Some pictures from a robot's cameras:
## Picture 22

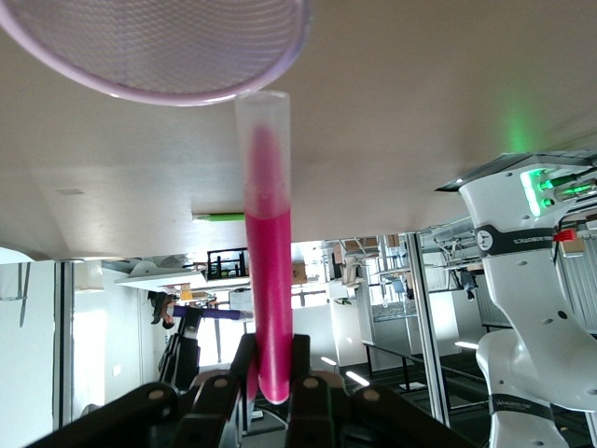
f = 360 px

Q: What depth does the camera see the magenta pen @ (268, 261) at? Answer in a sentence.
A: Relative to the camera, the magenta pen @ (268, 261) sits at a depth of 12.6 cm.
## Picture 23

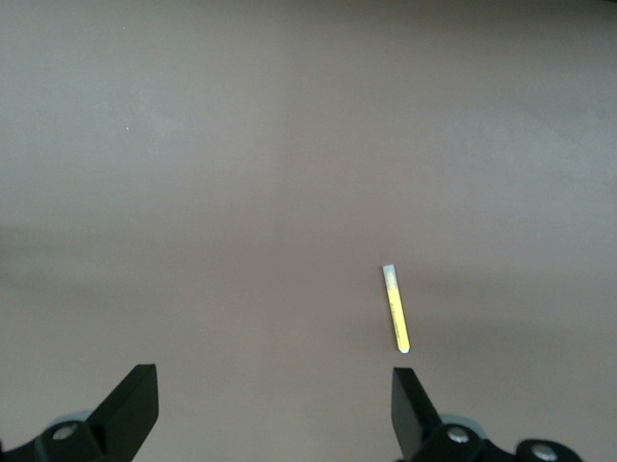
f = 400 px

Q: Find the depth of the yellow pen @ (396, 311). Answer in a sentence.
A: By my estimate, the yellow pen @ (396, 311) is 58.0 cm from the camera.
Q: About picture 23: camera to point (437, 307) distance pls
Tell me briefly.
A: The distance from the camera to point (437, 307) is 58.2 cm.
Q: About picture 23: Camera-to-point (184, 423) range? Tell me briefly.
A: The picture puts point (184, 423) at a depth of 59.8 cm.
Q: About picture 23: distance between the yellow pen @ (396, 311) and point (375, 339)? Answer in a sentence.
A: The yellow pen @ (396, 311) and point (375, 339) sit about 5.2 cm from each other.
